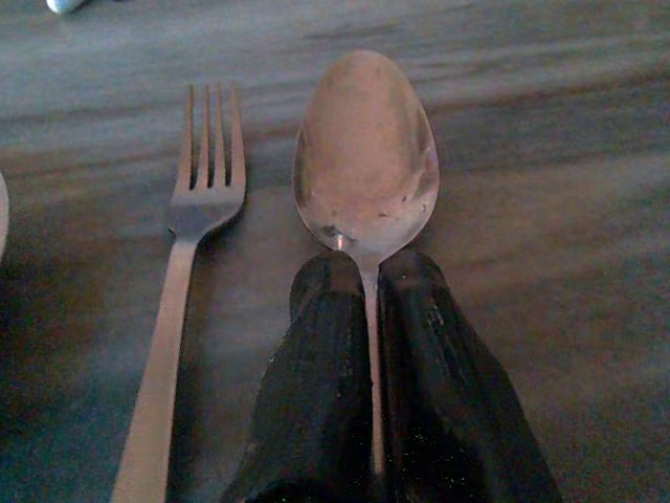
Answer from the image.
In the actual world, the fork @ [179, 293] is how far from the spoon @ [365, 157]? (Unit: inches) Tell me briefly. Roughly 2.5 in.
Estimate how far from the lens the spoon @ [365, 157] is. (Unit: inches) Tell me briefly. Roughly 4.8 in.
distance from camera to point [274, 196]? (Unit: inches) Tell me briefly. Maybe 5.2 in.
How far is point [342, 75] from point [178, 203]? (Unit: inches) Tell me briefly. Roughly 2.5 in.
What's the camera's distance to the fork @ [179, 293]? (Unit: inches) Tell me briefly. Roughly 4.3 in.
Taking 4 in as the threshold, is point [649, 111] beyond it from the camera? yes
Check whether point [300, 243] lies at a greater depth than point [200, 112]. no
